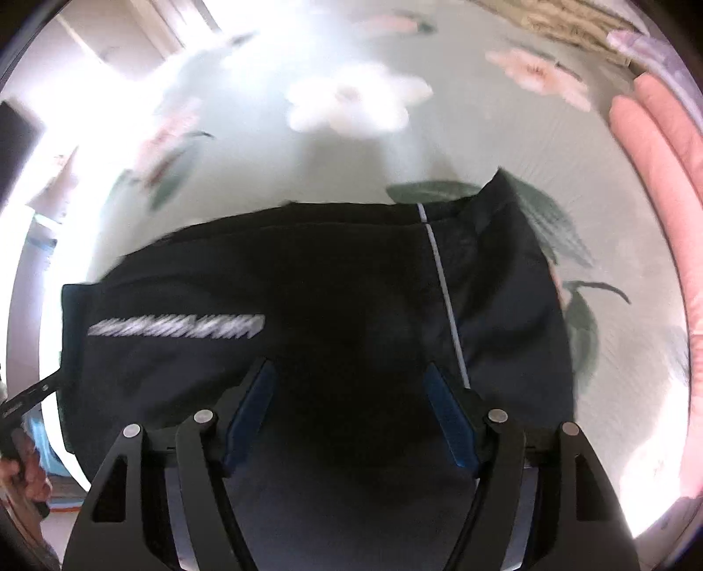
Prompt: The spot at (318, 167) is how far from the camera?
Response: I'd say 28.8 centimeters.

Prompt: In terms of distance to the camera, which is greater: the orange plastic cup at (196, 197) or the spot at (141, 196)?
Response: I can't see the orange plastic cup here.

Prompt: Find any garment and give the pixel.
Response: (308, 285)

